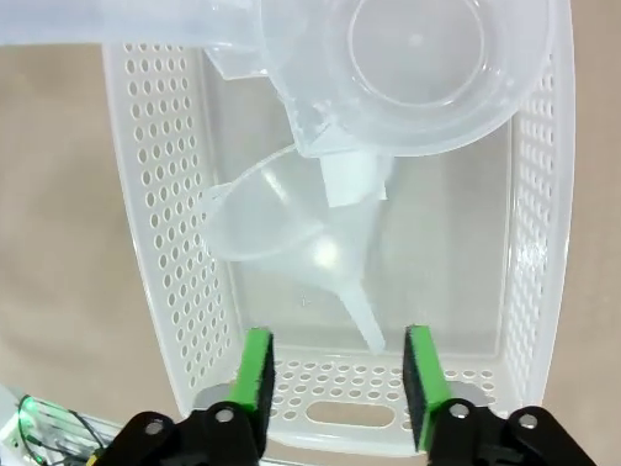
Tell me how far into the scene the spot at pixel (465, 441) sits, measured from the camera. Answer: around 9.0cm
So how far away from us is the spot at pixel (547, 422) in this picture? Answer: around 9.3cm
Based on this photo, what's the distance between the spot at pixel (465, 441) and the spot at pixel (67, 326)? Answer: around 40.4cm
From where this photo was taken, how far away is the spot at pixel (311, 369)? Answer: around 30.3cm
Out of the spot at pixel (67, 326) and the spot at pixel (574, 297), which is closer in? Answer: the spot at pixel (574, 297)
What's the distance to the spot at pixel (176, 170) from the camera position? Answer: around 25.4cm
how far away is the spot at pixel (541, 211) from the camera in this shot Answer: around 19.8cm
